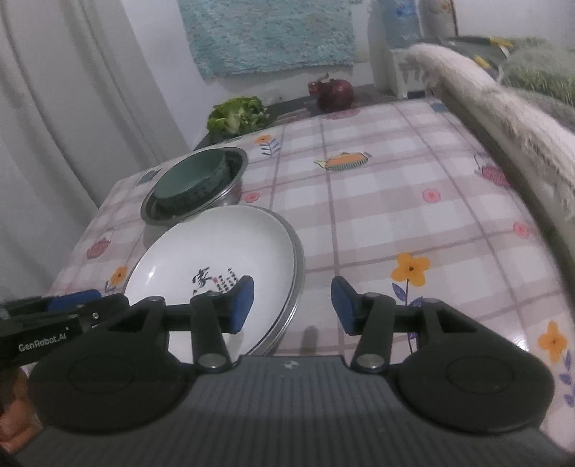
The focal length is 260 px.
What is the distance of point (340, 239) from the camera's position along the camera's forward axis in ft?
0.859

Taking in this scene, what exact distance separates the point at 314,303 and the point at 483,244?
16.5 cm

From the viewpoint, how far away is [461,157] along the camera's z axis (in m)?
0.297

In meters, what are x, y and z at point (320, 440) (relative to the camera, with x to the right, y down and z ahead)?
(0.005, 0.038, 0.034)

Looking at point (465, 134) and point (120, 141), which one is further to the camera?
point (120, 141)

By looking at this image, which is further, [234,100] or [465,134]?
[234,100]

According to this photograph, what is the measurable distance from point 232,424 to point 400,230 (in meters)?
0.240

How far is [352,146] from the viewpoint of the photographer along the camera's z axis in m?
0.388

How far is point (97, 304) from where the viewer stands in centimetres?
14.5

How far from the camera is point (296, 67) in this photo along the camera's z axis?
5.981 feet

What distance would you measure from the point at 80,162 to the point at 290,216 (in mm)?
1456

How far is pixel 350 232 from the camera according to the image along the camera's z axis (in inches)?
10.41

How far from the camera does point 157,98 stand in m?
1.497

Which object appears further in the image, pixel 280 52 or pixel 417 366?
pixel 280 52

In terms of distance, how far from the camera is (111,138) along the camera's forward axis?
1356mm

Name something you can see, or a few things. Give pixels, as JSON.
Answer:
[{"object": "dark green bowl", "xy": [191, 180]}, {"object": "white plate", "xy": [216, 259]}]

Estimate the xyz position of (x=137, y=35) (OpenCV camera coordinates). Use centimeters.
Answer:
(-98.3, -116.8, 120.6)

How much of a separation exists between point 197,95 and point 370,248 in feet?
6.919
